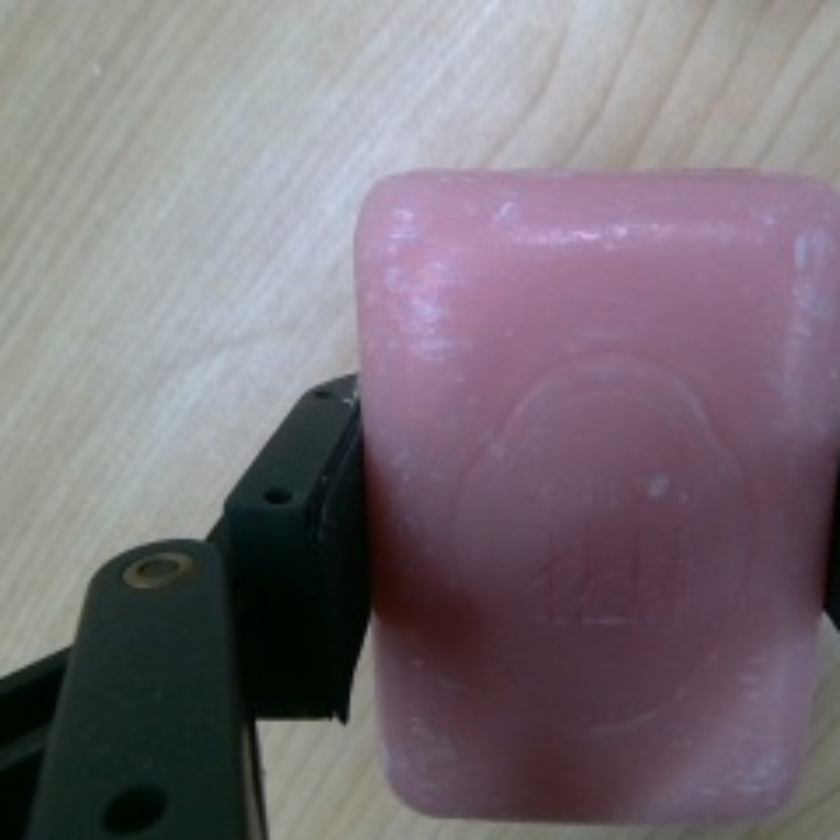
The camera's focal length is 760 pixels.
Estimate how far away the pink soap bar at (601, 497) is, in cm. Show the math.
Real size: about 4.7 cm
Edge pixels: (369, 497), (831, 497)
Size in the image = 831 - 369 = 462 px
Depth = focal length * real size / size in the image = 760 * 4.7 / 462 = 7.7 cm
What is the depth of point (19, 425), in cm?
14.4
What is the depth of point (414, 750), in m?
0.083
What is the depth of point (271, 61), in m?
0.126
